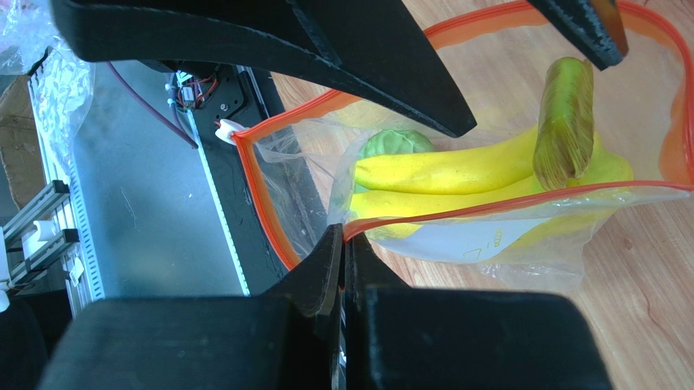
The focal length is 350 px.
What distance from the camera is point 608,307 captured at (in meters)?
0.301

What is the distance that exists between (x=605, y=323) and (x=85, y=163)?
2.857 feet

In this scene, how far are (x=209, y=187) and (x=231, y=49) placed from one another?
470mm

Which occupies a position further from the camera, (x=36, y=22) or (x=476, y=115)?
(x=36, y=22)

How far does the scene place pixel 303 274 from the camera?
0.309ft

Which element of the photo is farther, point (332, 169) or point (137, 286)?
point (137, 286)

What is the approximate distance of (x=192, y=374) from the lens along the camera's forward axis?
0.099 feet

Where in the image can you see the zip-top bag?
(505, 244)

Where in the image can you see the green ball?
(391, 145)

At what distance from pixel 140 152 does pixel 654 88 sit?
2.321 feet

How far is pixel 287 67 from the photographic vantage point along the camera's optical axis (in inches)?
4.14

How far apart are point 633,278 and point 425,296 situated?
0.359 meters

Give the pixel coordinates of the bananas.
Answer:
(456,167)

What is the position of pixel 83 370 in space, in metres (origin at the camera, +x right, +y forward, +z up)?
(-0.023, 0.030, -0.016)

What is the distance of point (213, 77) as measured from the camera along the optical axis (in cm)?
53.0

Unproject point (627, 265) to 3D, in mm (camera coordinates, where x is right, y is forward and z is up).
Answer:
(244, 296, -61)

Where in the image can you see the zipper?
(262,203)

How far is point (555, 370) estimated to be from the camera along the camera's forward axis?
0.030m

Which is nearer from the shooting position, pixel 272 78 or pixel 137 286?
pixel 272 78

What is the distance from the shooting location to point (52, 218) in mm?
763

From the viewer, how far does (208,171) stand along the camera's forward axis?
535mm
